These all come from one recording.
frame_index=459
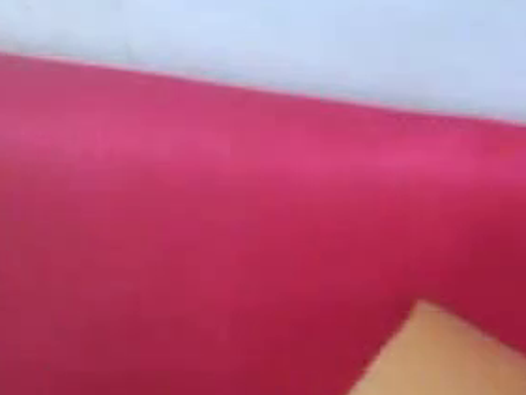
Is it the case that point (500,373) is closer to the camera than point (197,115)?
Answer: yes
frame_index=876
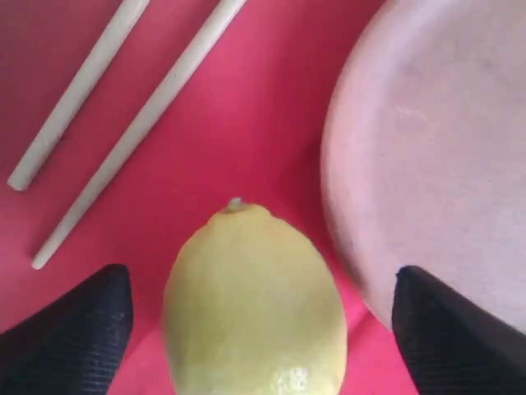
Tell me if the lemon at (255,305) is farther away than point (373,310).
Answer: no
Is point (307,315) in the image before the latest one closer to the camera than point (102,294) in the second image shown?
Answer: no
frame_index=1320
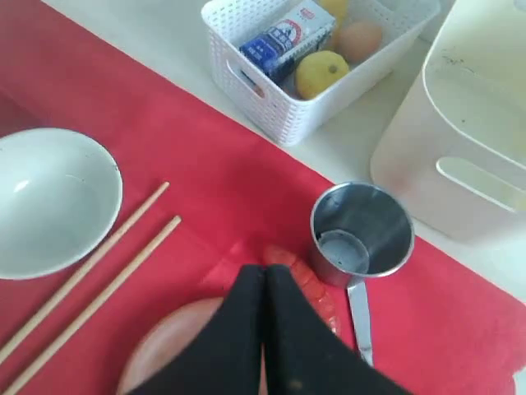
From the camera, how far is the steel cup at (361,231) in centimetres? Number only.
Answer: 38.2
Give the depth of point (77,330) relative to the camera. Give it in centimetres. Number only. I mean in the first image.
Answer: 15.4
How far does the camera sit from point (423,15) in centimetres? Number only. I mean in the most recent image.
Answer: 43.8
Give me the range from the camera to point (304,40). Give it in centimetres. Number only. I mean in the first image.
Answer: 15.3
